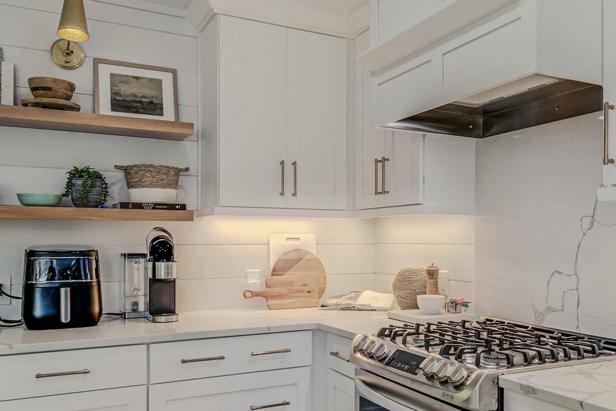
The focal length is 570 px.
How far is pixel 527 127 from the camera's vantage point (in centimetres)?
226

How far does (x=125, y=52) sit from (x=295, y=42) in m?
0.84

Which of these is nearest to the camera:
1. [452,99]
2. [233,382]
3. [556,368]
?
[556,368]

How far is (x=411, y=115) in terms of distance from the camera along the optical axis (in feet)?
7.08

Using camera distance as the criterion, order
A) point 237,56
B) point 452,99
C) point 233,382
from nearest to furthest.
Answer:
1. point 452,99
2. point 233,382
3. point 237,56

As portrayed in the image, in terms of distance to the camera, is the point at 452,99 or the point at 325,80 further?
the point at 325,80

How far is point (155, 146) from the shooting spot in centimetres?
302

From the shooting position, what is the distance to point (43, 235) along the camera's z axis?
2763 mm

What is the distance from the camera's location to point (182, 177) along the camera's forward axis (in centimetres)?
306

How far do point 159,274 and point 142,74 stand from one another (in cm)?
104

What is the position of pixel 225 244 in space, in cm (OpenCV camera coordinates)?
(-43, 21, 309)

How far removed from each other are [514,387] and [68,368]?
1624 millimetres

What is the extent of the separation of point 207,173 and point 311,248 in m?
0.74

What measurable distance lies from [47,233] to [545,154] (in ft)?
7.30

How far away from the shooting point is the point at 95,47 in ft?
9.60

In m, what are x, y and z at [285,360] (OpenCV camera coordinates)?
(-0.09, 0.70, 2.53)

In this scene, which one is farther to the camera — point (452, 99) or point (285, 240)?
point (285, 240)

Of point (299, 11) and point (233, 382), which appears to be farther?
point (299, 11)

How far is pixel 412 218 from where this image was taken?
10.2 feet

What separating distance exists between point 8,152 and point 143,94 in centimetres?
67

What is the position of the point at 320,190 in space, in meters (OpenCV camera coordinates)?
(0.07, -0.08, 3.01)

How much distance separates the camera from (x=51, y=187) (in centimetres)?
282

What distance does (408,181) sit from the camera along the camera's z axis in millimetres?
2534
